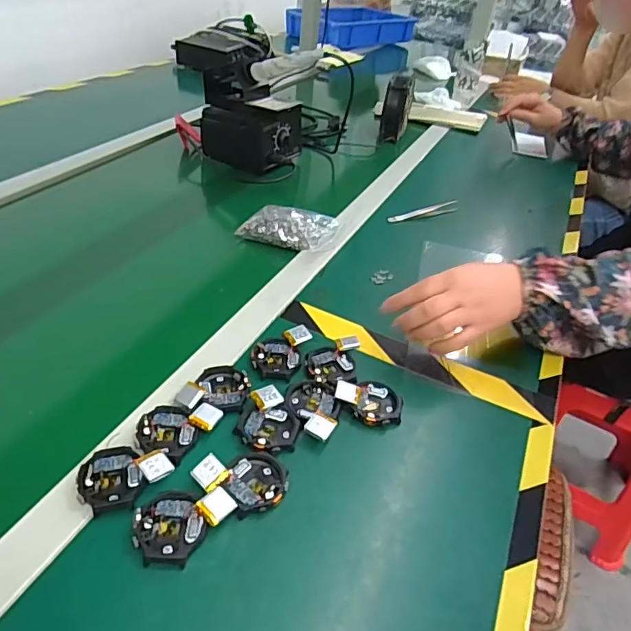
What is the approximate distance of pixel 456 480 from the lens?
0.43 meters

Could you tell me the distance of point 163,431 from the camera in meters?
0.43

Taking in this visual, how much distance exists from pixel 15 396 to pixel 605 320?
0.82 m

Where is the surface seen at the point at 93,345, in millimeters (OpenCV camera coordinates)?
(-394, 53, 916)

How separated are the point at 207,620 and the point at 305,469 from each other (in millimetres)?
133

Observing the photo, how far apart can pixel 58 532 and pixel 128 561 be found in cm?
5.7

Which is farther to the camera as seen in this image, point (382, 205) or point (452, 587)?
point (382, 205)

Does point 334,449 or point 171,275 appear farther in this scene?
point 171,275

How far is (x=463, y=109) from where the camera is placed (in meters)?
1.36

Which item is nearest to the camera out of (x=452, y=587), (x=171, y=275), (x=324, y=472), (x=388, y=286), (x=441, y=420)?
(x=452, y=587)

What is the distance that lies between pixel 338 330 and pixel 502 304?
171mm

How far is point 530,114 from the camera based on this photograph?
108.7 cm

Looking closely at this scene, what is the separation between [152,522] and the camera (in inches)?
14.43

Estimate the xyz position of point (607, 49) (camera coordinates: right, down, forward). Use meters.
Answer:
(0.835, -0.758, 1.475)

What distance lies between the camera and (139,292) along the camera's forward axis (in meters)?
0.98

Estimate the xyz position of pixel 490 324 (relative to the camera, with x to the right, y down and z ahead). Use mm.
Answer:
(176, 9, 520)

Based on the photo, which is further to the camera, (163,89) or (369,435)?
(163,89)

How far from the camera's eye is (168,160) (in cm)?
95.2

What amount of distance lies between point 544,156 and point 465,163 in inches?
6.86

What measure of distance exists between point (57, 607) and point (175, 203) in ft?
2.57

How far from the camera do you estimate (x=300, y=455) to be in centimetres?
43.2

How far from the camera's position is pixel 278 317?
571mm

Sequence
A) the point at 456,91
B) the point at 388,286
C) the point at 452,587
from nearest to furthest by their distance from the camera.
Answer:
the point at 452,587
the point at 388,286
the point at 456,91
